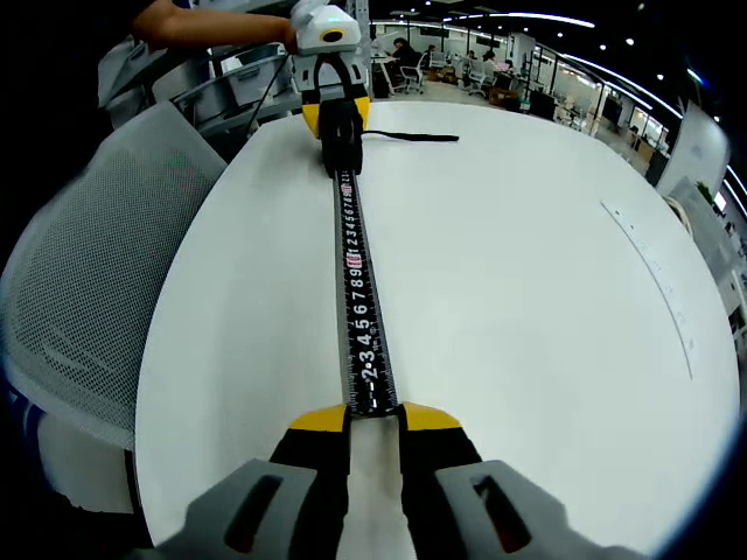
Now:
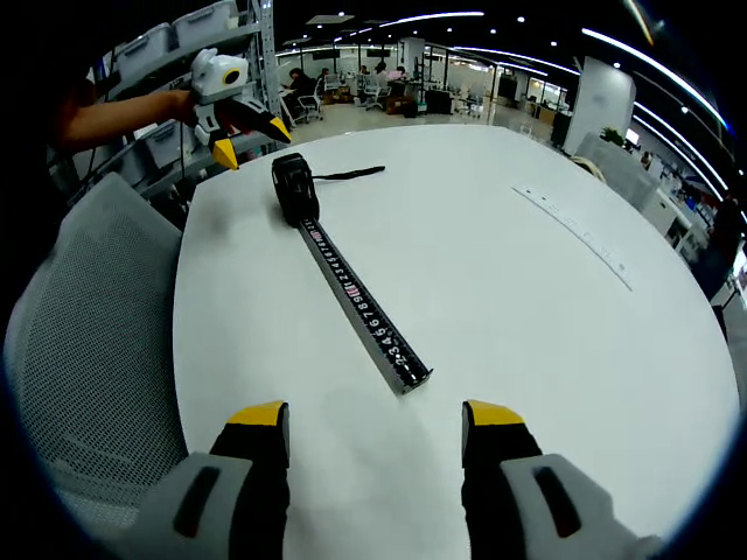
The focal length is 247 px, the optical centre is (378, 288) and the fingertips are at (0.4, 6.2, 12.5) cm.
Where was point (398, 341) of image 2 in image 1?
[378, 345]
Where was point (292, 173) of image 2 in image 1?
[336, 117]
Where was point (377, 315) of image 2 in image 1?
[369, 301]
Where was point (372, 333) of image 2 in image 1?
[351, 321]
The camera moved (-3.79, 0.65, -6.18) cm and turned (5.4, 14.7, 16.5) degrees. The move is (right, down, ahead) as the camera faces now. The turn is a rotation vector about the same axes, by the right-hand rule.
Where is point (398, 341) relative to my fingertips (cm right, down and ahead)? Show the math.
Same point in image 1: (378, 345)
Lens distortion: small
With the camera's turn undone = (378, 345) rotated by (-5.4, -14.7, -16.5) degrees = (334, 379)
Disparity in x = 334 - 398 = -64 px
Pixels from centre = 334 - 378 = -44 px
Depth = (focal length × move right - pixels from centre × move ahead) / disparity = (247 × (-3.79) - (-44) × (-6.18)) / (-64) = (-936.13 - 271.92) / (-64) = -1208.05 / (-64) = 18.9 cm
Right of the camera = (x - centre x) × depth / focal length = (398 - 378) × 18.9 / 247 = 1.5 cm
Down from the camera = (y - centre y) × depth / focal length = (341 - 288) × 18.9 / 247 = 4.1 cm
Offset = (right, down, depth) - fingertips = (1.5, 4.1, 18.9) - (0.4, 6.2, 12.5) = (1.1, -2.1, 6.4) cm
Between the fingers? no
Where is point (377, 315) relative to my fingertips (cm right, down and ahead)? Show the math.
Same point in image 1: (369, 301)
Lens distortion: small
With the camera's turn undone = (369, 301) rotated by (-5.4, -14.7, -16.5) degrees = (312, 337)
Disparity in x = 312 - 377 = -65 px
Pixels from centre = 312 - 378 = -66 px
Depth = (focal length × move right - pixels from centre × move ahead) / disparity = (247 × (-3.79) - (-66) × (-6.18)) / (-65) = (-936.13 - 407.88) / (-65) = -1344.01 / (-65) = 20.7 cm
Right of the camera = (x - centre x) × depth / focal length = (377 - 378) × 20.7 / 247 = -0.1 cm
Down from the camera = (y - centre y) × depth / focal length = (315 - 288) × 20.7 / 247 = 2.3 cm
Offset = (right, down, depth) - fingertips = (-0.1, 2.3, 20.7) - (0.4, 6.2, 12.5) = (-0.5, -3.9, 8.2) cm
Between the fingers? no
